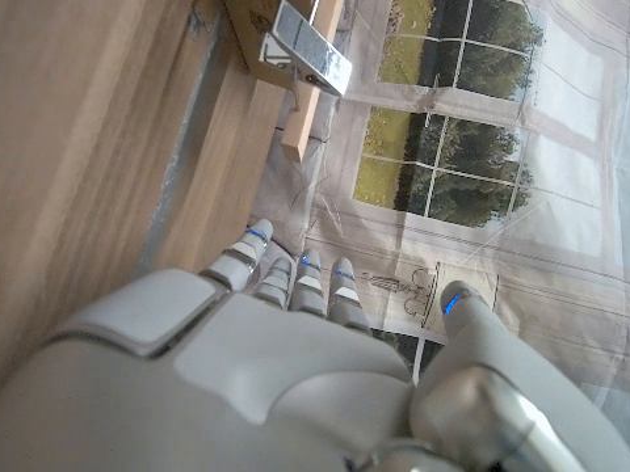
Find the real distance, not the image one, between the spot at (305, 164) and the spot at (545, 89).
Best guess: 0.406 m.

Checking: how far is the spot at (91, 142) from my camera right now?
0.132 m from the camera.

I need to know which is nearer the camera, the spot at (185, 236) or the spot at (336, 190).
I'd say the spot at (185, 236).

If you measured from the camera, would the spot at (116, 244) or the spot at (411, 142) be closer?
The spot at (116, 244) is nearer.

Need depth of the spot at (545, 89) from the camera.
Depth: 0.467 m.

